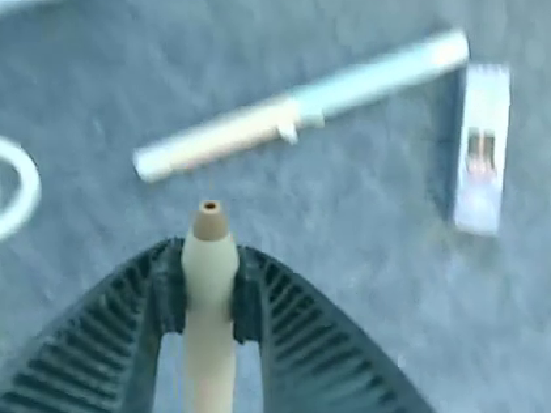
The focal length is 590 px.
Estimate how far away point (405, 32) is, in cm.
24.4
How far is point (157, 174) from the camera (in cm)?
25.0
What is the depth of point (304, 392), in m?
0.087
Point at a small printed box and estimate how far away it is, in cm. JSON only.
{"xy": [484, 127], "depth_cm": 22.2}
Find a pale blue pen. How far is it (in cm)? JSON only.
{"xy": [356, 85], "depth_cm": 23.7}
